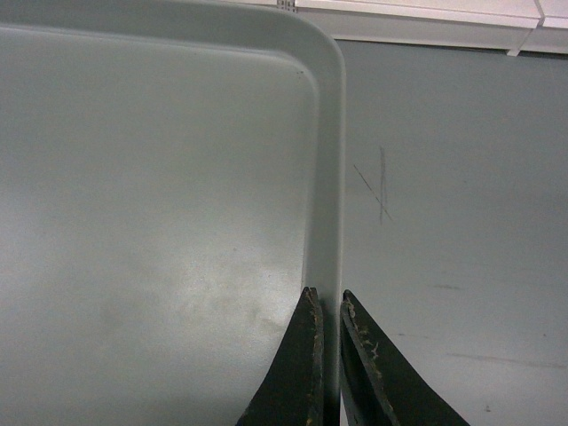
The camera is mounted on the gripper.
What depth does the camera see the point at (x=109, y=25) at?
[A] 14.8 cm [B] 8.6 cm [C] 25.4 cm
[A]
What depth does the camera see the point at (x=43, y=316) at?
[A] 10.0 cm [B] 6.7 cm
[A]
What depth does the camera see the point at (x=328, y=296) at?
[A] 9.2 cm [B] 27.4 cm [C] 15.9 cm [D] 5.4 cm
[A]
